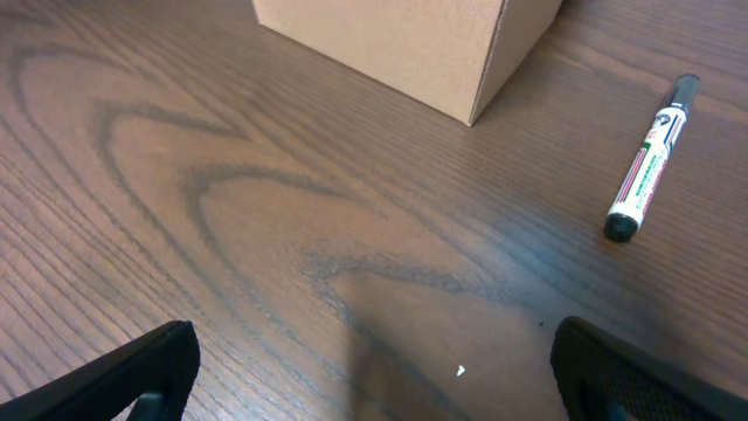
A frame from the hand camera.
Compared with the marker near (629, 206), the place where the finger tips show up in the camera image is lower.
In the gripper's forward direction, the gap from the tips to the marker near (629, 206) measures 10.5 cm.
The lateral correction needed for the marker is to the right.
